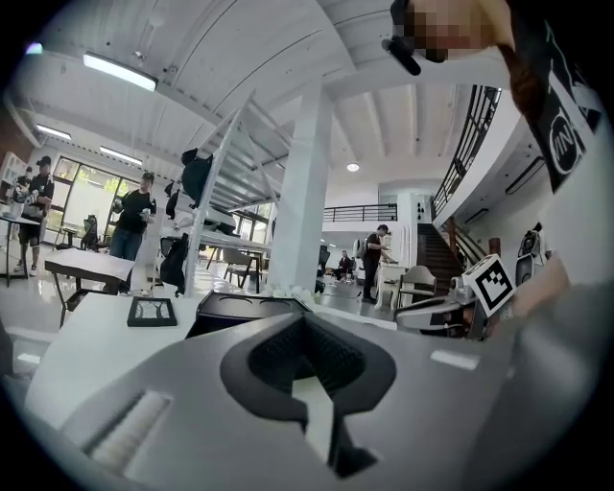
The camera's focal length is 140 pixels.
Query: Tell me the distance from the viewpoint to the point at (366, 289).
Result: 271.2 centimeters
Query: How far into the scene is the point at (205, 197), counting from the camera?
Result: 57.1 centimeters
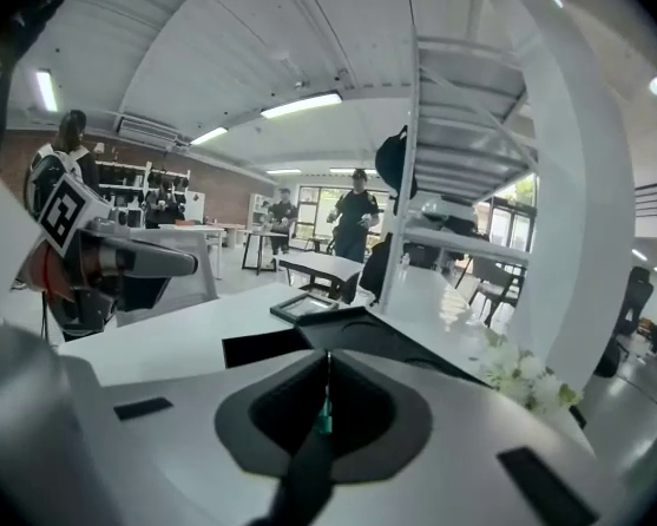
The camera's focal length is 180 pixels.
Query: Tell me the distance from the viewpoint to the point at (225, 214).
Result: 505.6 centimeters
Query: How far into the scene is the point at (275, 149), counting from the camera?
Result: 403.3 centimeters
